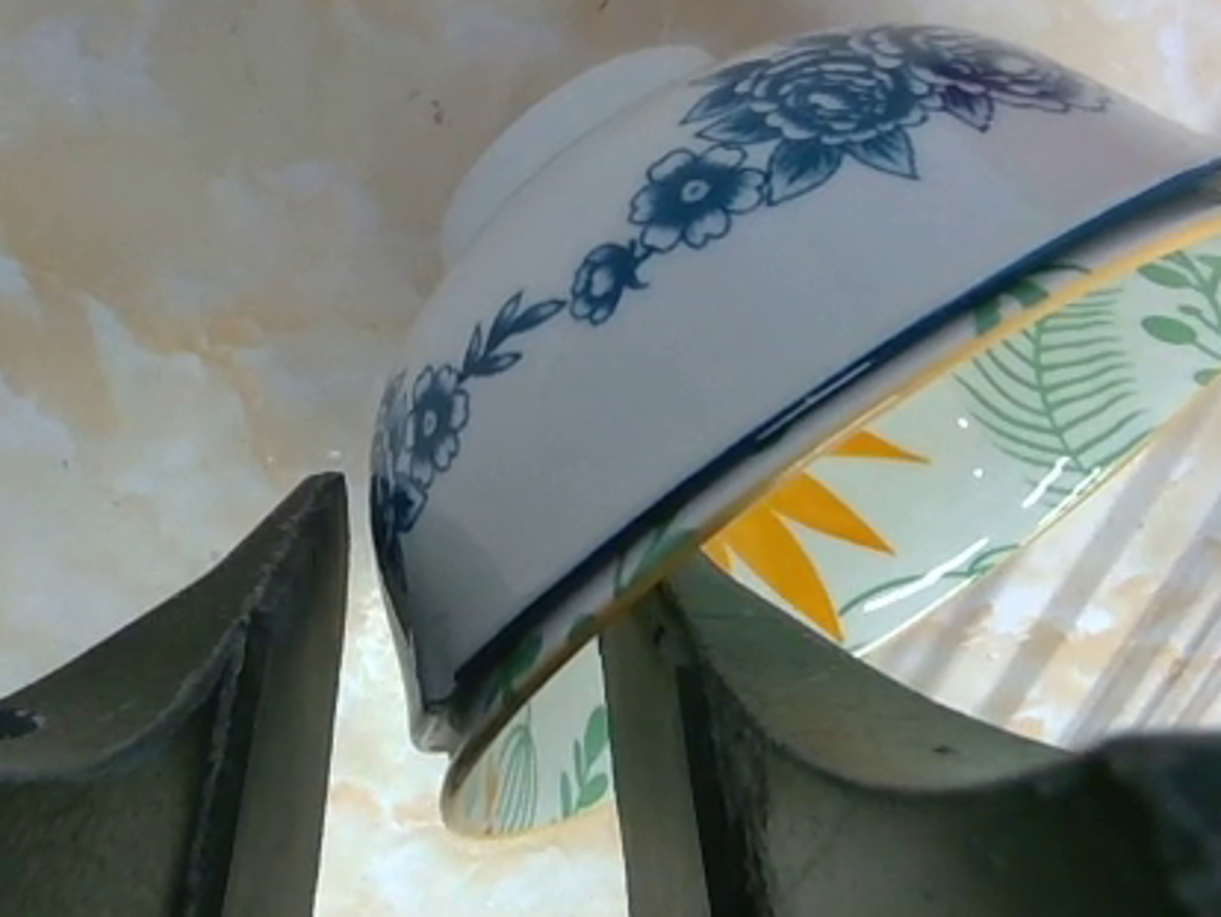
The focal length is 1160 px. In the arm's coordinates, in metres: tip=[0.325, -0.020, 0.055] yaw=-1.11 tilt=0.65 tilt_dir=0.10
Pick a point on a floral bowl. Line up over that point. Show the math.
Floral bowl: at (709, 257)
Going straight down, the gripper lands at: (407, 414)
Gap right in the picture ~ 0.011 m
Gap up in the picture ~ 0.040 m
Picture right, in the arm's axes = (cos(yaw), sin(yaw)) = (cos(-1.11), sin(-1.11)) = (0.445, -0.896)
Picture up, in the arm's axes = (-sin(yaw), cos(yaw)) = (0.896, 0.445)
Move = gap right * picture right + gap up * picture up = 0.011 * (0.445, -0.896) + 0.040 * (0.896, 0.445) = (0.041, 0.008) m
New position = tip + move = (0.325, -0.020) + (0.041, 0.008) = (0.366, -0.012) m
Length of the move = sqrt(0.041**2 + 0.008**2) = 0.042 m
Already lined up (within 0.02 m)? 0.042 >= 0.02, so no
